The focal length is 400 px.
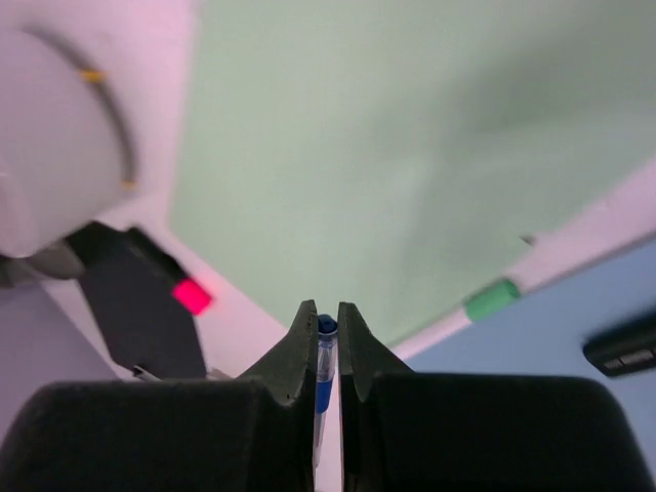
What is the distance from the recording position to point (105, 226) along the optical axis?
0.407 metres

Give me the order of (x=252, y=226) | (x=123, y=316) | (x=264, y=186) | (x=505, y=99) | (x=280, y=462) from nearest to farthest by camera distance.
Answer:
(x=280, y=462), (x=505, y=99), (x=264, y=186), (x=252, y=226), (x=123, y=316)

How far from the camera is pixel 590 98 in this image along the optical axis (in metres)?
0.154

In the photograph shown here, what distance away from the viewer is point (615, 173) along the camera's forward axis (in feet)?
0.539

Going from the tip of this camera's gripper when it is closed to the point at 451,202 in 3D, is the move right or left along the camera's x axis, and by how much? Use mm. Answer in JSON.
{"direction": "right", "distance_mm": 63}

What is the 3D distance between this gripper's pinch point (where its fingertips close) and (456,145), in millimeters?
103

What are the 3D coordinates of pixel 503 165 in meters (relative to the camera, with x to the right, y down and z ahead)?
(0.079, -0.038, 0.185)

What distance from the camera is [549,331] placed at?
222 mm

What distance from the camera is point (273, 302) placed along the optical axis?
1.104 ft

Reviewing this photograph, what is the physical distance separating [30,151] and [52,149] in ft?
0.042

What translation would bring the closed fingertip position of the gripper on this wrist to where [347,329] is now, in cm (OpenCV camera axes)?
(0.6, -0.1, -3.7)

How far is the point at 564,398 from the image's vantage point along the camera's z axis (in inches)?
1.29

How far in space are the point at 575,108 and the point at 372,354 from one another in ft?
0.444

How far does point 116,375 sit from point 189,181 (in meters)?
0.534

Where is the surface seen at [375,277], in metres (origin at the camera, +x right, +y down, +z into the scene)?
(0.028, 0.018, 0.263)

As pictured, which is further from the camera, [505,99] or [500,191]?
[500,191]

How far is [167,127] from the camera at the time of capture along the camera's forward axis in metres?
0.283

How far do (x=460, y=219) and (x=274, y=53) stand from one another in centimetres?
13.1

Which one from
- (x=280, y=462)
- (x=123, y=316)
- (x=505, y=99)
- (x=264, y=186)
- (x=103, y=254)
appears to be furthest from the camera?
(x=123, y=316)

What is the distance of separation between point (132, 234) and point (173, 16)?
0.210 m

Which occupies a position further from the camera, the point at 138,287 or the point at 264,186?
the point at 138,287

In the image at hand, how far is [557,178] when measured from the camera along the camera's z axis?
17.7 centimetres

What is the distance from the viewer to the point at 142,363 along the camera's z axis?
57.4 centimetres

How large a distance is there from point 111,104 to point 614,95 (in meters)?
0.315

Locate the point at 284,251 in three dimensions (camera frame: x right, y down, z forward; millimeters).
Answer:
(-35, 2, 294)

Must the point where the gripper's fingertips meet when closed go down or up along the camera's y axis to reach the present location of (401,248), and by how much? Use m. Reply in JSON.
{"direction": "up", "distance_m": 0.024}

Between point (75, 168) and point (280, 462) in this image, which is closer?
point (280, 462)
